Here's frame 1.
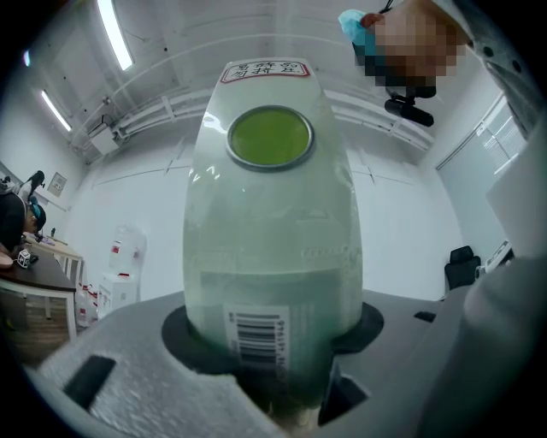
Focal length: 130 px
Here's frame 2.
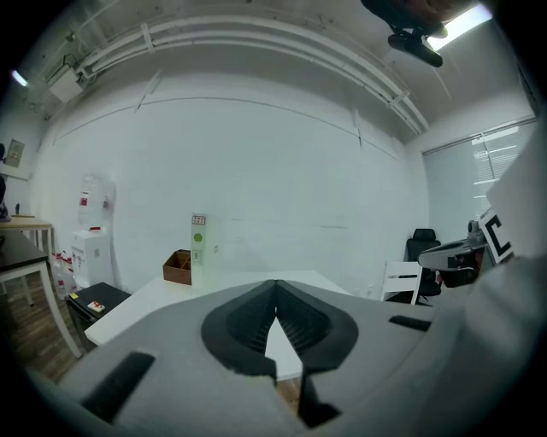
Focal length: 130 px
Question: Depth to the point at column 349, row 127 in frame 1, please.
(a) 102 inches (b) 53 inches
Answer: (b)

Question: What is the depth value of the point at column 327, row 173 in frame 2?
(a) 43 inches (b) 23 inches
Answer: (a)

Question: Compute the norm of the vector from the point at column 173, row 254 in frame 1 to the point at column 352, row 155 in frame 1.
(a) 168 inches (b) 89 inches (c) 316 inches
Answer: (b)

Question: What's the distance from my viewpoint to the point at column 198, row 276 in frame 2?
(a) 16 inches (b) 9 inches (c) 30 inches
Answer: (a)

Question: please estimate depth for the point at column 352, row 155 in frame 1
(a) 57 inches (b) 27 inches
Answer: (a)

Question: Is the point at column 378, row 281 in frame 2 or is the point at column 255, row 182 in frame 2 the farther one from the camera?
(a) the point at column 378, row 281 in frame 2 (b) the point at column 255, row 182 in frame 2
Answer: (a)

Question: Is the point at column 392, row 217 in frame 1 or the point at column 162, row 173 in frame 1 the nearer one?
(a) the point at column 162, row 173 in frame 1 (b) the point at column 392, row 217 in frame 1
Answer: (b)

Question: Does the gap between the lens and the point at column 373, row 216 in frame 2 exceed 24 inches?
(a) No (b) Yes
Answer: (b)

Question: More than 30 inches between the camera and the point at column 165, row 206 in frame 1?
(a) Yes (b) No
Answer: (a)

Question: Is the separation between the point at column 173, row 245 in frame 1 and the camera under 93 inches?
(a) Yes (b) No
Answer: (a)

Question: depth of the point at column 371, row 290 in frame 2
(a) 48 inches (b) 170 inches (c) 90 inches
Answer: (a)

